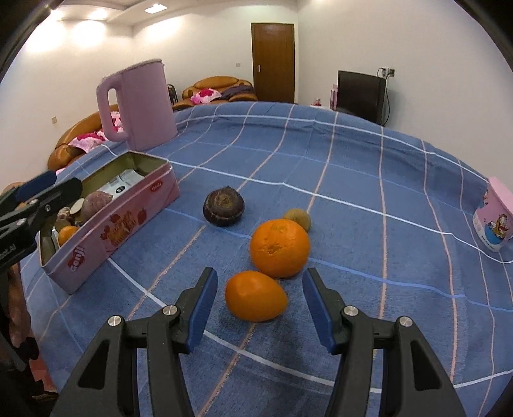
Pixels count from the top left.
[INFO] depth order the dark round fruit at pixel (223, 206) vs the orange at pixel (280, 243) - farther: dark round fruit
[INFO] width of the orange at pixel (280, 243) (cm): 4.4
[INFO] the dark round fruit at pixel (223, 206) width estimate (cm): 3.9
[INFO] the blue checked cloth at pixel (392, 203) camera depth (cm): 21.2
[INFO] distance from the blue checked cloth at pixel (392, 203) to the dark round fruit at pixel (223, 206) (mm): 209
